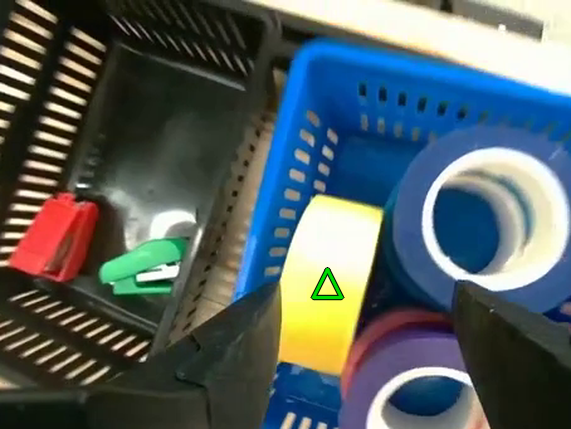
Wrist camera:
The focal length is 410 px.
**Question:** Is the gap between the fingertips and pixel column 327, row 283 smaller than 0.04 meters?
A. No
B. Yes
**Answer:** B. Yes

